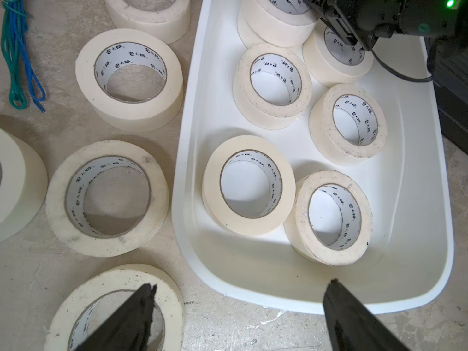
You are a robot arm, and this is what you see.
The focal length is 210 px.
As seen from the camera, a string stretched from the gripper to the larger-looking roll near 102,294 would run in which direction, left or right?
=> Left
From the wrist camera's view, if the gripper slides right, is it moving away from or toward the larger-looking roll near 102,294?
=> Away from
